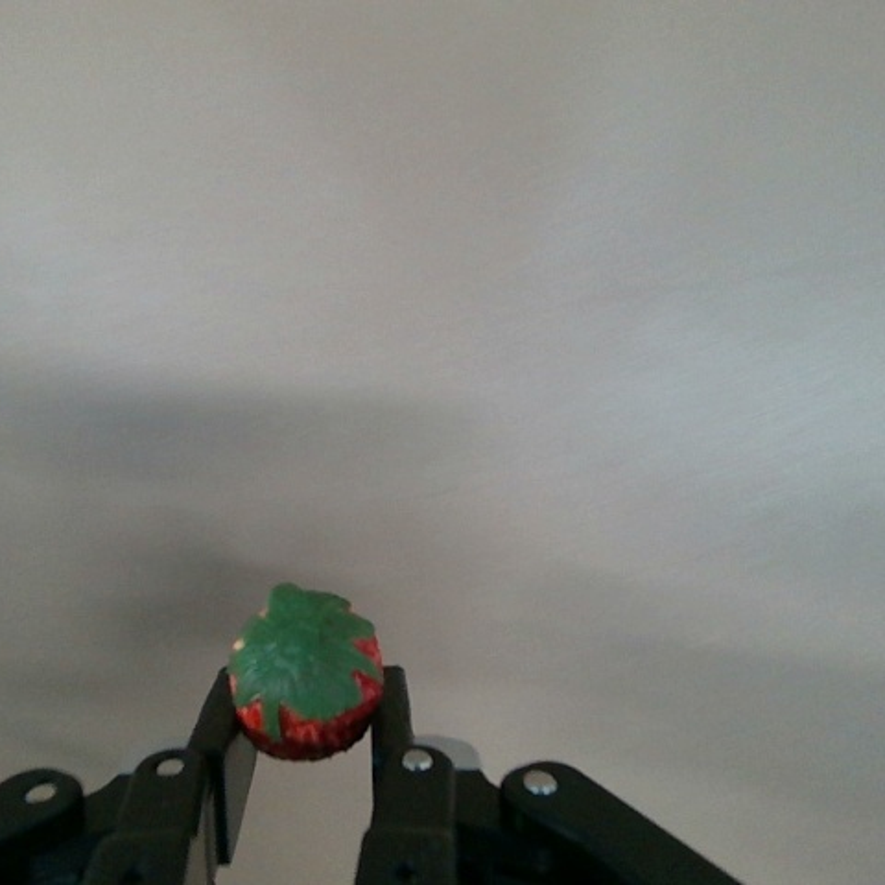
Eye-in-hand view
(1) Give me the width of the small red strawberry, please. Answer in centimetres. Reply in plain English.
Solution: A gripper closing on the small red strawberry needs an opening of about 2.9 centimeters.
